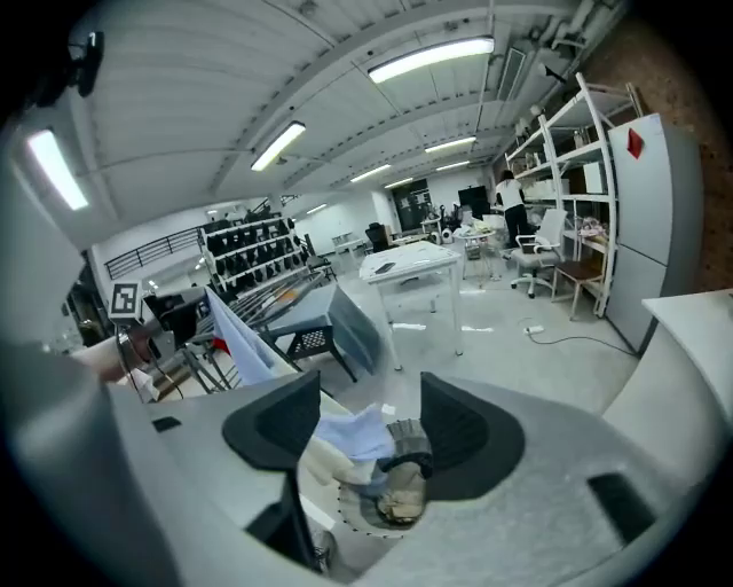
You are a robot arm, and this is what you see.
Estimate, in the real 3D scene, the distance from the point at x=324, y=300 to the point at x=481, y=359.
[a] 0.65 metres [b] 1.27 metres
[b]
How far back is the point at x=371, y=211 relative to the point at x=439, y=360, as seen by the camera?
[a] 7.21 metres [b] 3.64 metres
[b]
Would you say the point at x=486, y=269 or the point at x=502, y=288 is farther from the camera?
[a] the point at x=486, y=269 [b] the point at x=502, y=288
[a]
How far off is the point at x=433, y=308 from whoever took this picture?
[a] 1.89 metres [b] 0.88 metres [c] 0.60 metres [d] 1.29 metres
[a]
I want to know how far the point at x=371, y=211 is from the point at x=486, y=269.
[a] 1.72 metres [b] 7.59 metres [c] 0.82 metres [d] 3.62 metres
[d]
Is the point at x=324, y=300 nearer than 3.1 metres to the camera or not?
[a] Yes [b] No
[a]
